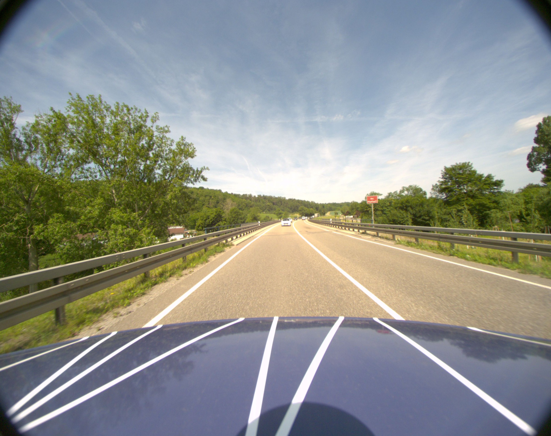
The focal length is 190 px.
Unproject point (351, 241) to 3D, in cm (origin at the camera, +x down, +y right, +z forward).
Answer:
(140, 506, 1299)

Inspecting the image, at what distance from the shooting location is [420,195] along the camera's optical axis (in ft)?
141

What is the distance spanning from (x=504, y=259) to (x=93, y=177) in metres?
34.6

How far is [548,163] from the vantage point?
56.7 m

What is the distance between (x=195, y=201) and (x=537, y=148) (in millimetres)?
95430

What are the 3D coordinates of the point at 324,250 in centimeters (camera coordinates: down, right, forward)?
(147, 233, 932)

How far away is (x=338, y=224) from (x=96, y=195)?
30.2m

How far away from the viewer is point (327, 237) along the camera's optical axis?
15.3 metres

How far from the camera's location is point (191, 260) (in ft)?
25.7

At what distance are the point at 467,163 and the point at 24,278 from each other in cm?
8342

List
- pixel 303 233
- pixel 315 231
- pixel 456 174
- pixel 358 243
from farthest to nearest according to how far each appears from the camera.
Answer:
1. pixel 456 174
2. pixel 315 231
3. pixel 303 233
4. pixel 358 243

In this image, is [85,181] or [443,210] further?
[443,210]

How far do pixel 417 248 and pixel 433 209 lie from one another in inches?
1607

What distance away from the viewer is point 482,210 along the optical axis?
139ft

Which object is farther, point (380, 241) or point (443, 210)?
point (443, 210)

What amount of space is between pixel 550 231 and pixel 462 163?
20111 mm

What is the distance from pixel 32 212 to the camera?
2031 centimetres

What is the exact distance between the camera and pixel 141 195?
72.2 ft

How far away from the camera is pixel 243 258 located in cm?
812

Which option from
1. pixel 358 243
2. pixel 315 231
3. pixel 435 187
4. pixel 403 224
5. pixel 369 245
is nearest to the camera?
pixel 369 245

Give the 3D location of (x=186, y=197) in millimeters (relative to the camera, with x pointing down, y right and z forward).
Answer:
(-3434, -13596, 29169)

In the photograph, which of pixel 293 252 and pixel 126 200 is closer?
pixel 293 252

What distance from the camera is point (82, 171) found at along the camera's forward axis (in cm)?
2547
